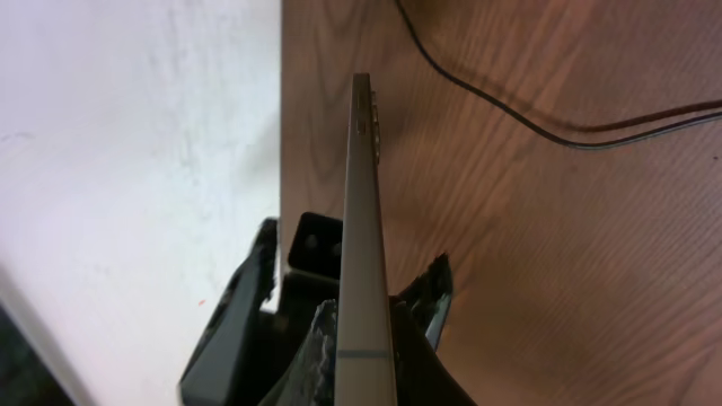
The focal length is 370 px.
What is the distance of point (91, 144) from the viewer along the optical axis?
0.387 meters

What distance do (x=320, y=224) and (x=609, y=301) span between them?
267mm

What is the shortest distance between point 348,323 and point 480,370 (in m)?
0.457

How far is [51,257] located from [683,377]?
63.8 cm

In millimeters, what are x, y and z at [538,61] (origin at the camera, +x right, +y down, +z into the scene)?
(142, -110, 285)

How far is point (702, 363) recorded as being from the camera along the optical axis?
287mm

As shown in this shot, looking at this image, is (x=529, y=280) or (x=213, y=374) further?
(x=529, y=280)

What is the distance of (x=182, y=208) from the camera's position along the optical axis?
50.4 cm

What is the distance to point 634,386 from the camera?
33.0 cm

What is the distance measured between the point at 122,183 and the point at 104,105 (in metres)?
0.095

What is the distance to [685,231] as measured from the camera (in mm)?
262

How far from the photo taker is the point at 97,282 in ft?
1.551

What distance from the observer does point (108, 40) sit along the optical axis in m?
0.352

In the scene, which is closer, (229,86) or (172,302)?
(229,86)

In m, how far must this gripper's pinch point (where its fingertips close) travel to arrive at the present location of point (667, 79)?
0.274

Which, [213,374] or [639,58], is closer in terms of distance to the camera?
[213,374]

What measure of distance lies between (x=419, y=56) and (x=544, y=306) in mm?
276

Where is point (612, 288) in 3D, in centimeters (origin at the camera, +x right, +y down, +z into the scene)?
(21.8, 7.5, 31.1)

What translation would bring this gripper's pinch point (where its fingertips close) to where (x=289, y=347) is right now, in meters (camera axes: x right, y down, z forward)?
(-0.036, 0.042, 0.096)

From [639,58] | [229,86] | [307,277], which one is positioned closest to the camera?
[307,277]

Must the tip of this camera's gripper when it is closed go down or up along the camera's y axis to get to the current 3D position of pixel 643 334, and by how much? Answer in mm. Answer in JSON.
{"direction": "down", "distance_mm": 78}

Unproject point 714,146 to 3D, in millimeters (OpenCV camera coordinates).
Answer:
(231, -36, 235)

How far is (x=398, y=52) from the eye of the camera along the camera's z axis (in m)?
0.368

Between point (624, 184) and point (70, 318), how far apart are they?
2.084 feet

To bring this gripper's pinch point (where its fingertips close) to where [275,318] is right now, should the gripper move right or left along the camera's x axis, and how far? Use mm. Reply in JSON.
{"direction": "left", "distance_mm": 45}

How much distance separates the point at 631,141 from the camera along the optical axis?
0.263 meters

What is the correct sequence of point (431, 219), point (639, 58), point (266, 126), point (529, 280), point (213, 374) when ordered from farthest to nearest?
point (266, 126) → point (431, 219) → point (529, 280) → point (639, 58) → point (213, 374)
